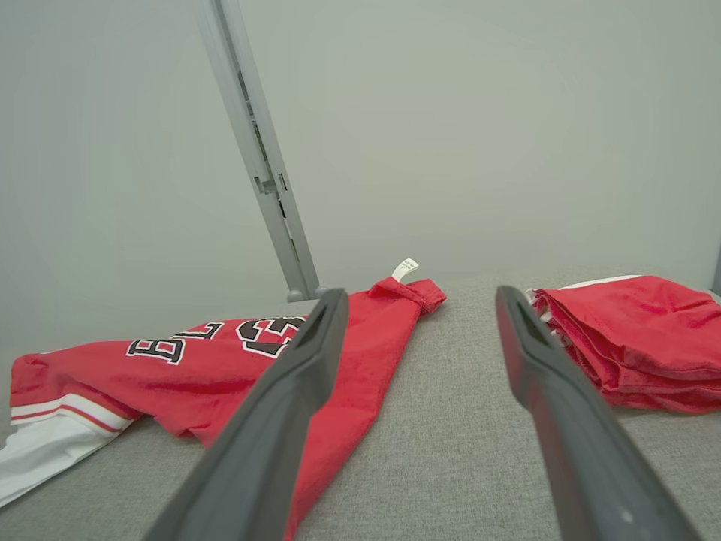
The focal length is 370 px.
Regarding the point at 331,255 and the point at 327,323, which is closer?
the point at 327,323

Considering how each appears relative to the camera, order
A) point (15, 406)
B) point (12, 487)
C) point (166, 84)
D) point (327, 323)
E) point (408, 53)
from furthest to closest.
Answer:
point (166, 84)
point (408, 53)
point (15, 406)
point (12, 487)
point (327, 323)

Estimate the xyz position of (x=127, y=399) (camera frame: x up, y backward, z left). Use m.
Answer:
(-0.106, -0.324, 0.191)

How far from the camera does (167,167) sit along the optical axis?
2.677 feet

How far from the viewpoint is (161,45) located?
72.0 centimetres

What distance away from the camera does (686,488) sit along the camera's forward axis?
0.19 metres

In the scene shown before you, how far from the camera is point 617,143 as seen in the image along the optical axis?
0.69 metres

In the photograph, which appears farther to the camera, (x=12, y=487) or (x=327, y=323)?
(x=12, y=487)

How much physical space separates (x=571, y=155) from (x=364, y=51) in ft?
1.50

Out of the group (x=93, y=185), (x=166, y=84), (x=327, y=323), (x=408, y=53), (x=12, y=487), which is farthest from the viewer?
(x=93, y=185)

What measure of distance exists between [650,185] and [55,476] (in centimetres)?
100.9

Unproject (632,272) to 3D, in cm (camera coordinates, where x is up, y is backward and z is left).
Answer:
(-0.3, -42.9, -34.4)

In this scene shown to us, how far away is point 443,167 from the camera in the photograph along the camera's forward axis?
2.440 feet

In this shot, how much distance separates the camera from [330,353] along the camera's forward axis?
0.09m

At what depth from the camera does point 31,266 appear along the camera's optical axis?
0.94 meters

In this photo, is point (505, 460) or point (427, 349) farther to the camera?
point (427, 349)

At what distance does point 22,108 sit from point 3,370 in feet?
1.88

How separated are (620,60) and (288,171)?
0.68 meters

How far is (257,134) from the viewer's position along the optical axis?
774mm

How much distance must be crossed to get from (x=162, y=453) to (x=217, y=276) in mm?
634

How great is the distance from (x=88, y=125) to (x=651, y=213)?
1.20 metres

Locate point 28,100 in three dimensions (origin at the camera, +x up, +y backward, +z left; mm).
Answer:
(343, -789, 668)

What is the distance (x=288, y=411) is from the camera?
0.07 meters
